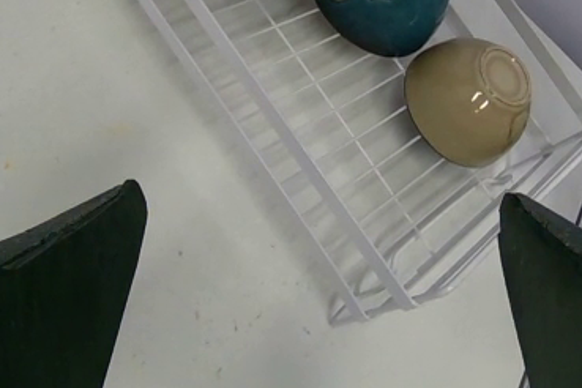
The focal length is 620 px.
Compared to 22 centimetres, is the smooth tan bowl at (x=467, y=90) wider?
1. No
2. Yes
Answer: 1
